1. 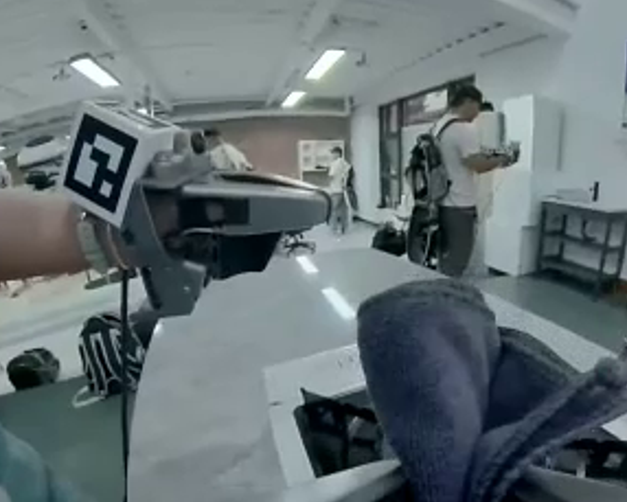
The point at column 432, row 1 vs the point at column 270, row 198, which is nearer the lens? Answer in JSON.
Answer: {"estimate": "point at column 270, row 198"}
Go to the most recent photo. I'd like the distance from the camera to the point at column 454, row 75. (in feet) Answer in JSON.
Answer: {"estimate_ft": 12.7}
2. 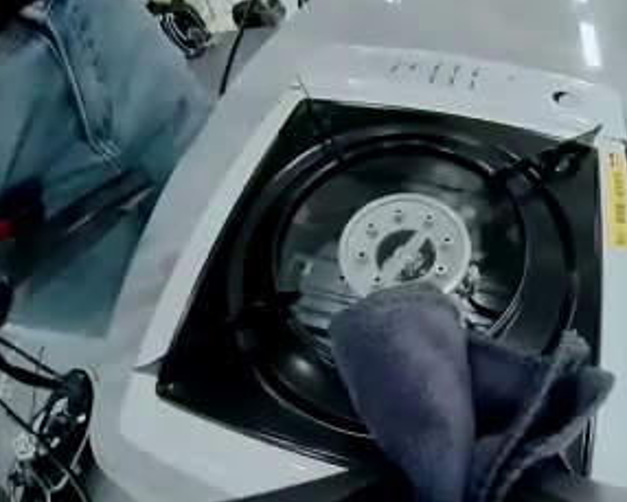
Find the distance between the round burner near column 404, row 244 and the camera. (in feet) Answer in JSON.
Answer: {"estimate_ft": 0.5}
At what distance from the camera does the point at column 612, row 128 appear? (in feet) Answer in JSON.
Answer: {"estimate_ft": 0.5}
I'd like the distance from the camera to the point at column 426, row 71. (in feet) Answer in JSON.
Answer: {"estimate_ft": 0.8}
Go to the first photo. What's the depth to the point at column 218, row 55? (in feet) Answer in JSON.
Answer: {"estimate_ft": 14.7}
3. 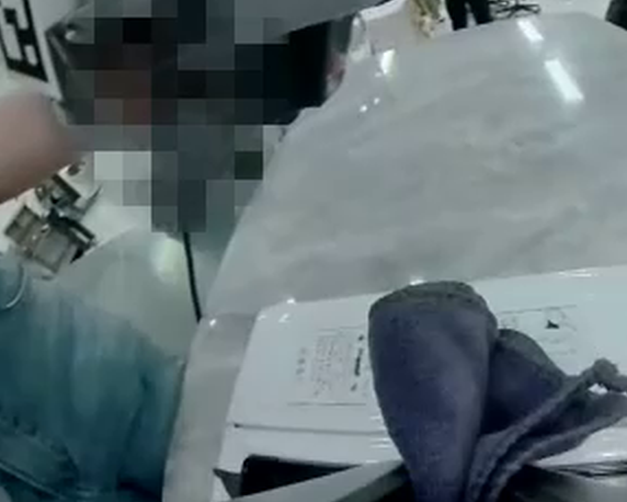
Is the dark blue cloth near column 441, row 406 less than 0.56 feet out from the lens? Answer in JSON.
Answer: {"estimate": true}
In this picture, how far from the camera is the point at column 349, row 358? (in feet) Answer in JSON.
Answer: {"estimate_ft": 0.5}
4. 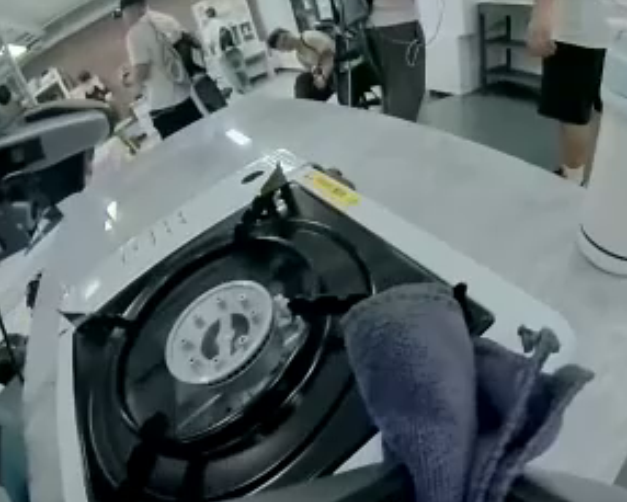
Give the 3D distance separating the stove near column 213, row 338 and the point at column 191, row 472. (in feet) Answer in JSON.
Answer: {"estimate_ft": 0.2}
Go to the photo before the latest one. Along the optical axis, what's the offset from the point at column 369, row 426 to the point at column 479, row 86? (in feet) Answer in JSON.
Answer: {"estimate_ft": 1.0}
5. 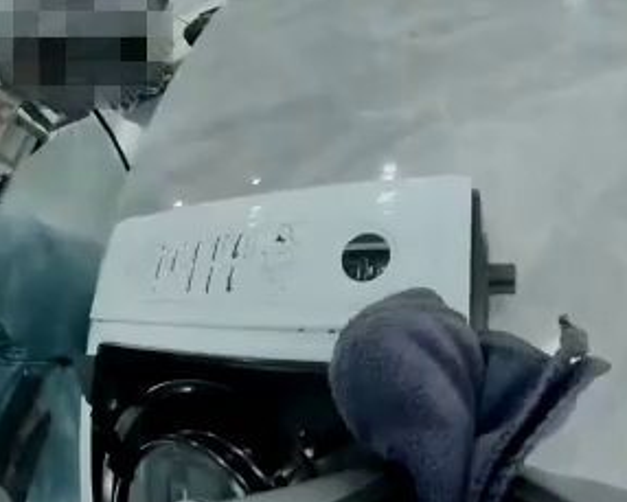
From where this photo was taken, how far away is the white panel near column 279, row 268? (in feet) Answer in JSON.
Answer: {"estimate_ft": 0.6}
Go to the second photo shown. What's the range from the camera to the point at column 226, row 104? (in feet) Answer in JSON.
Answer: {"estimate_ft": 1.5}
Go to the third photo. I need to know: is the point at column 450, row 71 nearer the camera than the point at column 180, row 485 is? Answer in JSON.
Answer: {"estimate": false}
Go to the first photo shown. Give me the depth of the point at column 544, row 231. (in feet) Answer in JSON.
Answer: {"estimate_ft": 8.0}
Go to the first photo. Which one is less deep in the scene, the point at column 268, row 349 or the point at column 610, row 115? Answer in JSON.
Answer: {"estimate": "point at column 268, row 349"}
